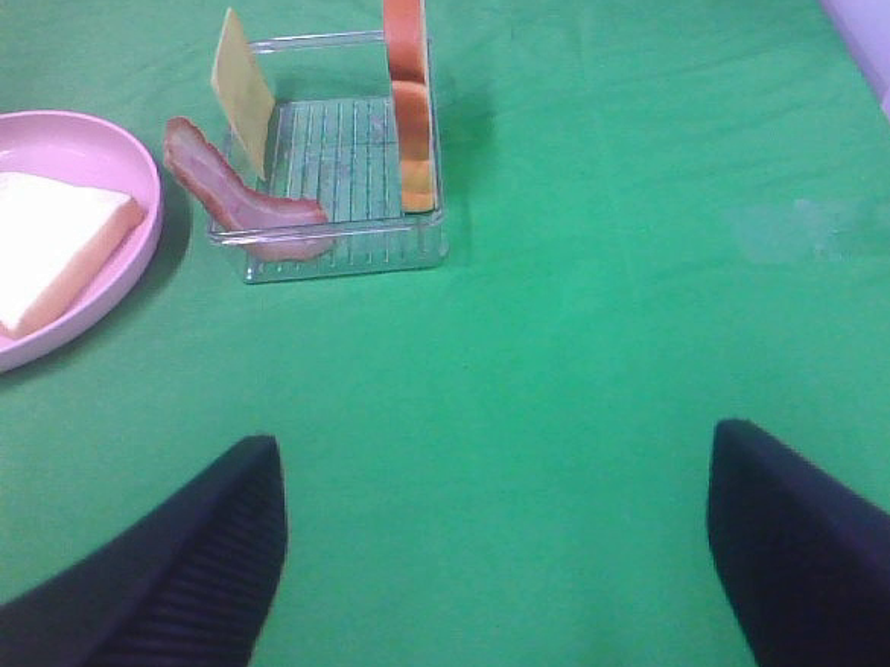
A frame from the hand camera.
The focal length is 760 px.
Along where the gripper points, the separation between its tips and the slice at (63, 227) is 33.4 cm.
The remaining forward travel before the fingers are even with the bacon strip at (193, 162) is 31.5 cm.
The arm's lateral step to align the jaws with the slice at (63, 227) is 24.0 cm left.
